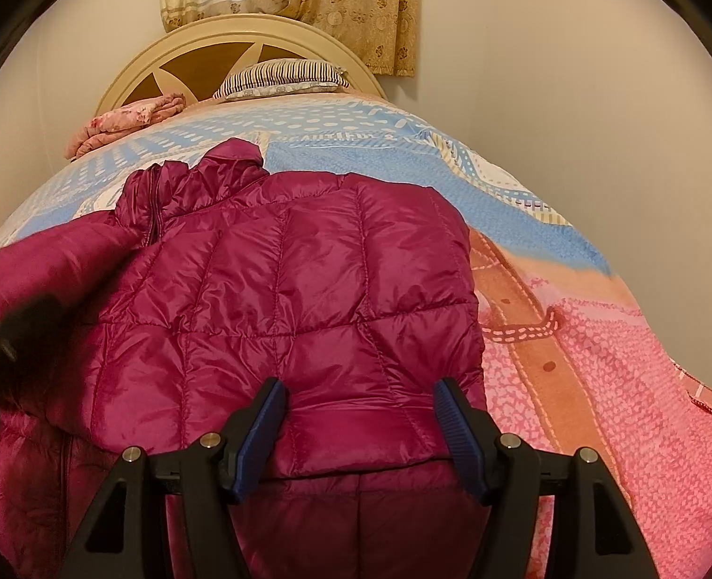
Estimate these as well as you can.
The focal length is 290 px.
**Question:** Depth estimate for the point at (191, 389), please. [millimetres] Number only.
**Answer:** 104

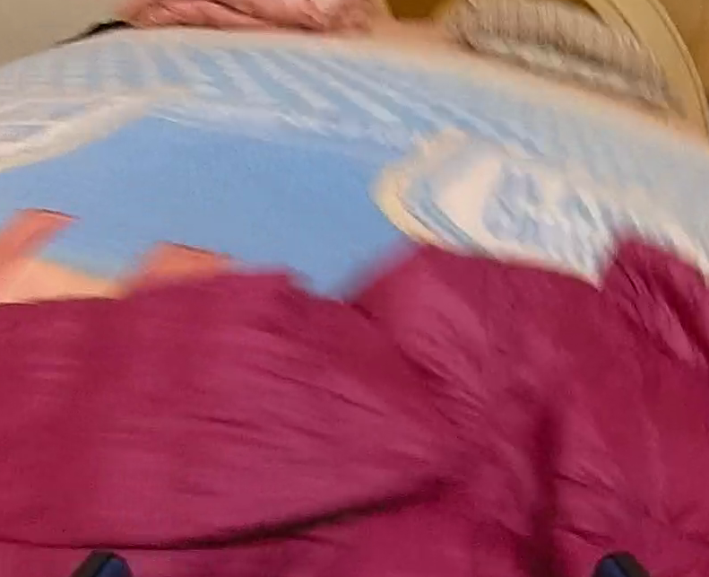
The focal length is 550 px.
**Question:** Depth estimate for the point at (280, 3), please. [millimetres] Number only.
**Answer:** 1127

